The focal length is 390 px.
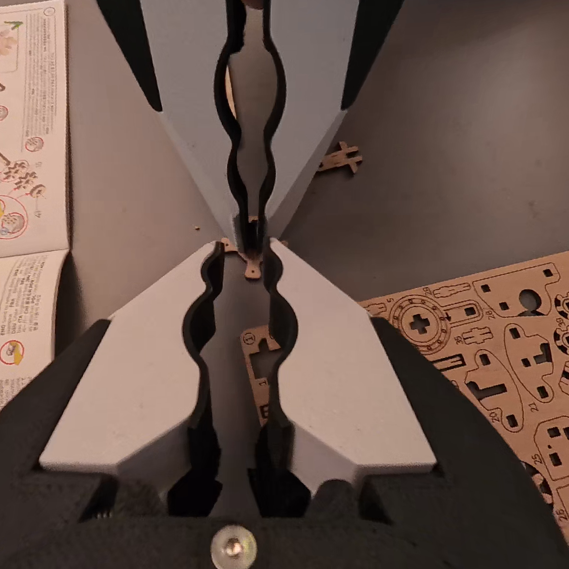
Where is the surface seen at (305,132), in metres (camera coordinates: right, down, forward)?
(0.006, -0.050, 0.129)

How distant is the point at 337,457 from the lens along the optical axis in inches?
2.62

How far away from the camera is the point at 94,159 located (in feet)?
0.581

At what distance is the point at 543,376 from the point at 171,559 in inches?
6.48

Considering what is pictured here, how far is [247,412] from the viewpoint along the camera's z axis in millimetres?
151

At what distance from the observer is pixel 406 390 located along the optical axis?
7.9 centimetres

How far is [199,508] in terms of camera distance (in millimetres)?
138

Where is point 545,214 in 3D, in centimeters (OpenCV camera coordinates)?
(11.8, -3.2, 19.2)

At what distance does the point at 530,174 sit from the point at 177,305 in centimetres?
18.4

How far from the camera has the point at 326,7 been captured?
0.361ft

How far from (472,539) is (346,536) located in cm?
1.9

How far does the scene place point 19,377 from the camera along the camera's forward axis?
12.9 centimetres

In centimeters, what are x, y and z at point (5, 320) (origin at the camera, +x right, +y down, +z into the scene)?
(-10.5, 1.4, 13.5)

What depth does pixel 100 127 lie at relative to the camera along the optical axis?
183mm

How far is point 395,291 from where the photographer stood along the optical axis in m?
0.173
